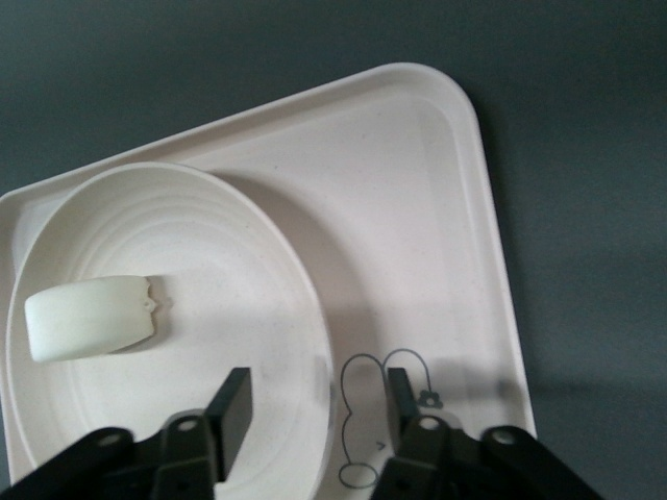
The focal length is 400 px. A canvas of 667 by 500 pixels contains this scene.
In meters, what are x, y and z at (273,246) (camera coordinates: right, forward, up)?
(-0.030, 0.196, 0.003)

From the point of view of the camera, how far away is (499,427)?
120 millimetres

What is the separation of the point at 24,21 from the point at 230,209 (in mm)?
200

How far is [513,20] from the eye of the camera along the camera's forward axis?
0.167m

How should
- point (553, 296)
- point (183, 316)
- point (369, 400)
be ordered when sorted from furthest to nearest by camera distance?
point (183, 316) > point (369, 400) > point (553, 296)

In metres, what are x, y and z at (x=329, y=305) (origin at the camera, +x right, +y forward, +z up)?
(-0.003, 0.190, -0.025)

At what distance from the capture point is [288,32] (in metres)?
0.200

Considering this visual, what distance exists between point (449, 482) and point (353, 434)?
9.5cm

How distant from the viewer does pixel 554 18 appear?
163 millimetres

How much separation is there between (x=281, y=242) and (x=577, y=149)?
0.128 meters

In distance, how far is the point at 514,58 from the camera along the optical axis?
0.167 meters

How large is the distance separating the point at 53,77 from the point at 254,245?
0.586ft

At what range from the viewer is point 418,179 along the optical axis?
17.5 cm

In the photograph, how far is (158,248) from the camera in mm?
220

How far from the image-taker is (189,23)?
218 millimetres

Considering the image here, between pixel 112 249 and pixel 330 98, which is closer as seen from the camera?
pixel 330 98

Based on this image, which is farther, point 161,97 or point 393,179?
point 161,97

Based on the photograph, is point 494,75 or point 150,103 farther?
point 150,103

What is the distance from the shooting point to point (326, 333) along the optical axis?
0.180m

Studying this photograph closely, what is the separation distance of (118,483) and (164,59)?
0.689 ft

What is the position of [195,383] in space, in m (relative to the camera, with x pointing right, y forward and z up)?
(-0.075, 0.214, -0.071)

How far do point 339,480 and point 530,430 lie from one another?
9.0 cm

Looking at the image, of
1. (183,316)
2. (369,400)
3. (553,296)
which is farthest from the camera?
(183,316)
